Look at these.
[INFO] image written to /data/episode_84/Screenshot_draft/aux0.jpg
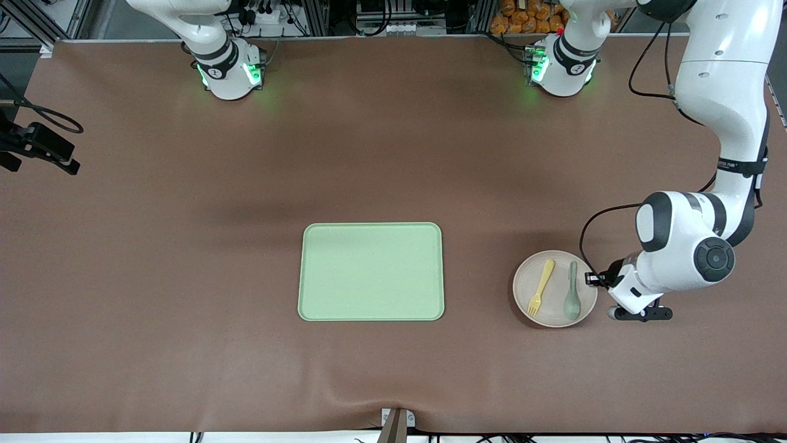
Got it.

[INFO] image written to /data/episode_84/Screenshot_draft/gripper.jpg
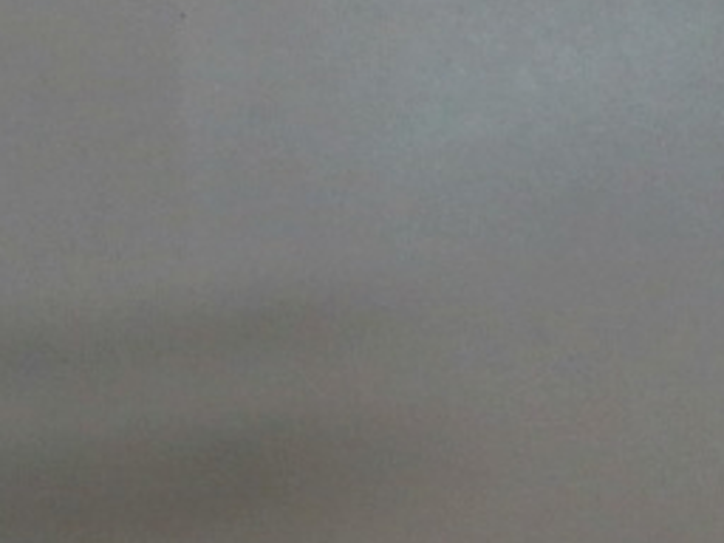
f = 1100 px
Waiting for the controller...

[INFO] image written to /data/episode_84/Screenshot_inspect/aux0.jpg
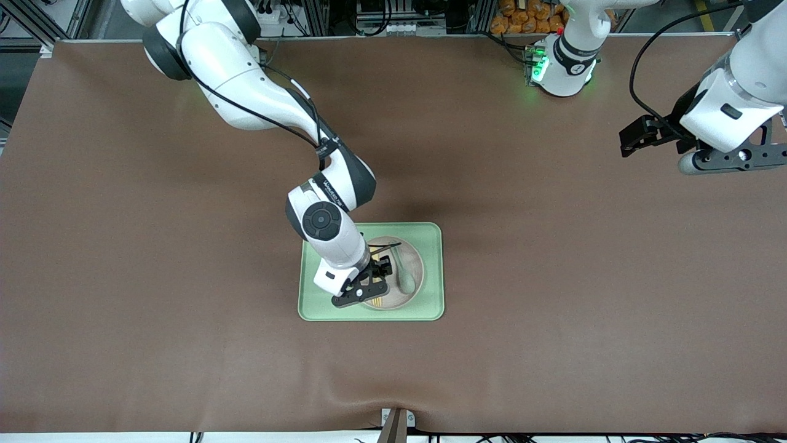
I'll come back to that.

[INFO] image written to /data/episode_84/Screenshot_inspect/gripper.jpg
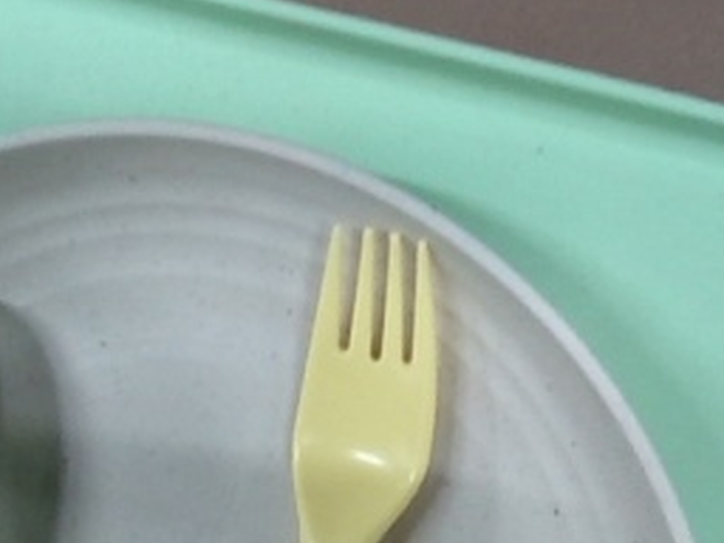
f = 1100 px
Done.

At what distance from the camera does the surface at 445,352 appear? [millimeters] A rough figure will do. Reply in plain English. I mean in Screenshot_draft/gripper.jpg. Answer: From the lens, the surface at 445,352 is about 636 millimeters away.
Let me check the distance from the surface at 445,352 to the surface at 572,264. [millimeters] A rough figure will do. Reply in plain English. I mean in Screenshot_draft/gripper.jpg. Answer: A straight line from the surface at 445,352 to the surface at 572,264 would be 89 millimeters long.
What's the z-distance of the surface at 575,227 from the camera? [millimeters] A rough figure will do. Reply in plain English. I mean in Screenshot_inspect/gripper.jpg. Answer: The surface at 575,227 has a depth from the camera of 199 millimeters.
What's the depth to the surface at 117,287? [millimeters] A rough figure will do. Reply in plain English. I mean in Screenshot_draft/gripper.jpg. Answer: The camera is separated from the surface at 117,287 by 637 millimeters.
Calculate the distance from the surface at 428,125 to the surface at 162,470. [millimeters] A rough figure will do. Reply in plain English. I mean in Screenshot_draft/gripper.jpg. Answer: The direct distance between the surface at 428,125 and the surface at 162,470 works out to 253 millimeters.
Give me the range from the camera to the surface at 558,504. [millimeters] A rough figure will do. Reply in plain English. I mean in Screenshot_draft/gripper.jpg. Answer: Along the camera's viewing axis, the surface at 558,504 is 643 millimeters out.
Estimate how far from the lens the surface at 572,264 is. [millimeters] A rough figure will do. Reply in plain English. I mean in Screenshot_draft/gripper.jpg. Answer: The distance from the camera to the surface at 572,264 is 628 millimeters.
